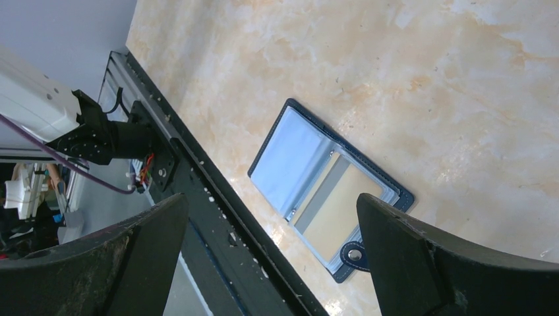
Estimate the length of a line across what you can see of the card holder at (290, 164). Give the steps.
Actual size ≈ 9.9 cm
Edge pixels: (291, 226), (354, 147)
Size in the image = √((354 − 291)² + (226 − 147)²) = 101 px
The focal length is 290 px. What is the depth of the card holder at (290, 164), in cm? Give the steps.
Distance from the camera = focal length × actual size / size in the image = 290 × 9.9 / 101 = 28.4 cm
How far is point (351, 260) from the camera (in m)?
0.215
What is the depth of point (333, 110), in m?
0.267
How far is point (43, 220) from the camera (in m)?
1.376
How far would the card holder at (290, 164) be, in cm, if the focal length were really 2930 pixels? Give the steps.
Distance from the camera = focal length × actual size / size in the image = 2930 × 9.9 / 101 = 287.2 cm
